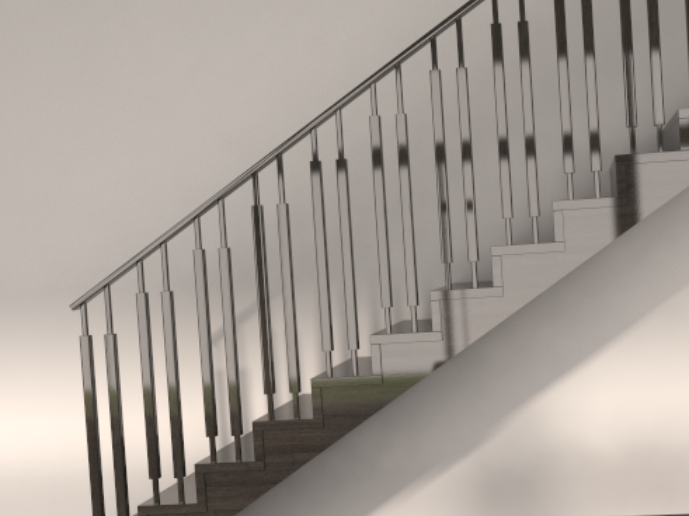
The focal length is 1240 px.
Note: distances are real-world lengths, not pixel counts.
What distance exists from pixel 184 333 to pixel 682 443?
2.64 m

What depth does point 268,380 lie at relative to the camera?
5515 millimetres

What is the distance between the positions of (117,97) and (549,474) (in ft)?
9.79

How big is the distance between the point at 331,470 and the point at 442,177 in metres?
1.90

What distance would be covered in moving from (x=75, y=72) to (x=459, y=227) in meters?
2.19

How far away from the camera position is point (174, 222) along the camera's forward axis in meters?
6.61

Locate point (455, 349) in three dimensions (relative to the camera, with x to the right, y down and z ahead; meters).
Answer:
(0.48, 0.40, 5.35)

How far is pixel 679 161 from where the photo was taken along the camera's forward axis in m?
5.16

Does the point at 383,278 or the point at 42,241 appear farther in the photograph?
the point at 42,241

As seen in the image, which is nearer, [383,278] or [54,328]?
[383,278]

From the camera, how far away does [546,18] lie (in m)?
6.23

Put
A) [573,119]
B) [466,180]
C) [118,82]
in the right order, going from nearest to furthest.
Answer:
[466,180] → [573,119] → [118,82]

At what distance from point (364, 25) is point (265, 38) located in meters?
0.52

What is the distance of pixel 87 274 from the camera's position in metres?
6.71

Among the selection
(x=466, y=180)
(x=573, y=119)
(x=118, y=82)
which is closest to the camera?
(x=466, y=180)

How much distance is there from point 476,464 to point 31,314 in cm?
249

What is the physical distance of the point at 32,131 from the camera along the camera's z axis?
6.75 m

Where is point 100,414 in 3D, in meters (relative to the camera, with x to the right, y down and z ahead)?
(-1.29, 0.83, 6.71)

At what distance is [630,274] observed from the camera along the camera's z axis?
6.17 metres

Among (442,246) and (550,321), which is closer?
(442,246)

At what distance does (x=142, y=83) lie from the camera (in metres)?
6.64

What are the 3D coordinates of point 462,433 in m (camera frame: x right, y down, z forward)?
(0.61, 0.91, 6.35)

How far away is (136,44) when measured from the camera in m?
6.64
